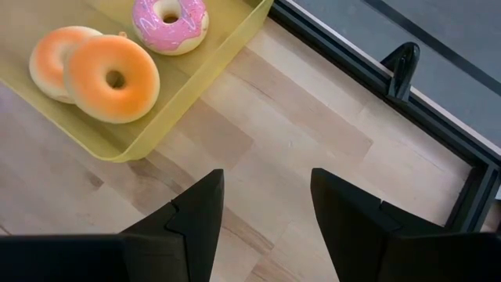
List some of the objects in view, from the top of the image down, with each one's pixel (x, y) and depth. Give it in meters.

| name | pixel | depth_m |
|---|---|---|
| yellow tray | [232, 23] | 0.315 |
| pink frosted donut | [171, 27] | 0.272 |
| orange toy donut | [46, 60] | 0.248 |
| orange toy donut | [111, 78] | 0.242 |
| black metal frame | [478, 192] | 0.283 |

